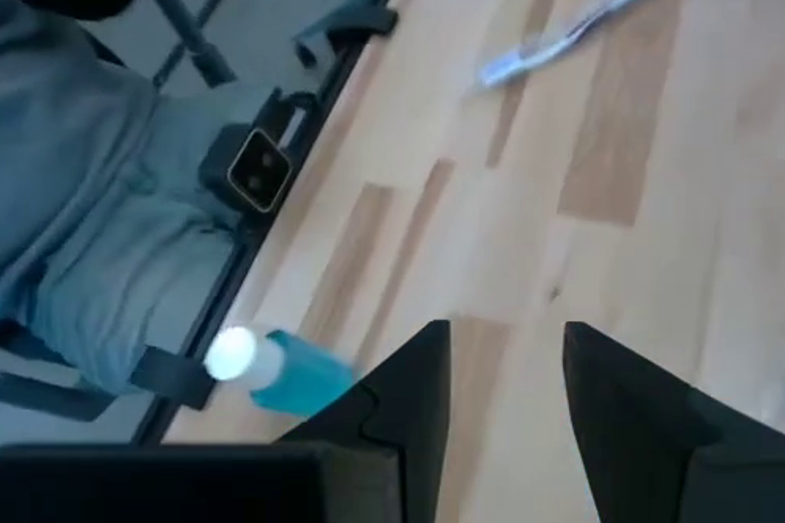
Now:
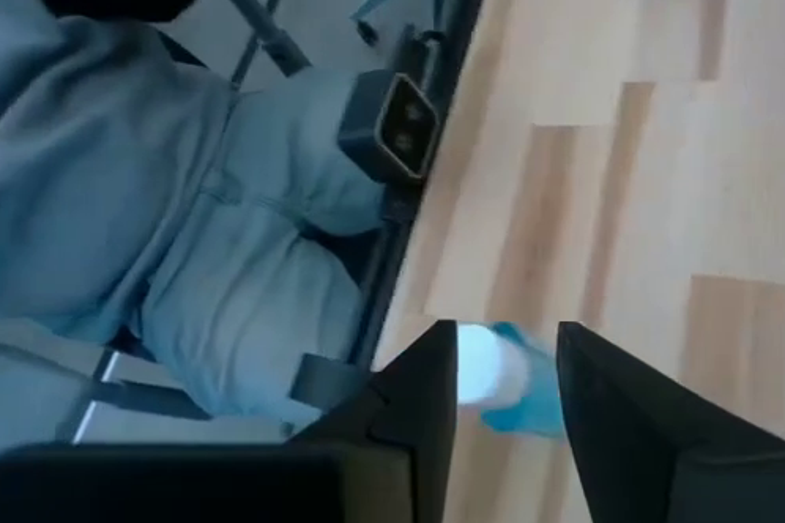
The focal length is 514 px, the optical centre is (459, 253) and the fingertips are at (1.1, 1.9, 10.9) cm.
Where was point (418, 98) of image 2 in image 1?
[273, 149]
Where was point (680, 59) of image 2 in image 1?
[476, 148]
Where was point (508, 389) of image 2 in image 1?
[261, 374]
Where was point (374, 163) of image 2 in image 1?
[228, 196]
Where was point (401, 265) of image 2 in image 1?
[242, 282]
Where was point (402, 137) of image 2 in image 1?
[254, 179]
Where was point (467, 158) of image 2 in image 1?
[310, 201]
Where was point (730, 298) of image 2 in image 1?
[467, 330]
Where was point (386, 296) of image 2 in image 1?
[225, 307]
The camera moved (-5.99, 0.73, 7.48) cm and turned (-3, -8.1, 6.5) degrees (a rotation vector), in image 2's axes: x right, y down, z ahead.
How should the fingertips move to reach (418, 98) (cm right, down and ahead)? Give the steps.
Match in image 1: (273, 149)
Lens distortion: small
Corrected for the turn = (273, 149) rotated by (3, 8.1, -6.5) degrees = (338, 143)
Disparity in x = 338 - 418 = -80 px
Pixels from centre = 338 - 459 = -121 px
Depth = (focal length * move right - pixels from centre * move ahead) / disparity = (514 * (-5.99) - (-121) * 7.48) / (-80) = (-3078.86 - (-905.08)) / (-80) = -2173.78 / (-80) = 27.2 cm
Right of the camera = (x - centre x) * depth / focal length = (418 - 459) * 27.2 / 514 = -2.2 cm
Down from the camera = (y - centre y) * depth / focal length = (98 - 253) * 27.2 / 514 = -8.2 cm
From the fingertips = (right, down, depth) - fingertips = (-2.2, -8.2, 27.2) - (1.1, 1.9, 10.9) = (-3.3, -10.1, 16.3) cm
Is that point where the fingertips would close? no
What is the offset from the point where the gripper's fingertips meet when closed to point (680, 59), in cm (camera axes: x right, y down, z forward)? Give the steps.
Match in image 1: (476, 148)
Lens distortion: small
Corrected for the turn = (476, 148) rotated by (3, 8.1, -6.5) degrees = (536, 113)
Disparity in x = 536 - 680 = -144 px
Pixels from centre = 536 - 459 = 77 px
Depth = (focal length * move right - pixels from centre * move ahead) / disparity = (514 * (-5.99) - 77 * 7.48) / (-144) = (-3078.86 - 575.96) / (-144) = -3654.82 / (-144) = 25.4 cm
Right of the camera = (x - centre x) * depth / focal length = (680 - 459) * 25.4 / 514 = 10.9 cm
Down from the camera = (y - centre y) * depth / focal length = (59 - 253) * 25.4 / 514 = -9.6 cm
From the fingertips = (right, down, depth) - fingertips = (10.9, -9.6, 25.4) - (1.1, 1.9, 10.9) = (9.8, -11.5, 14.5) cm
Is that point where the fingertips would close? no
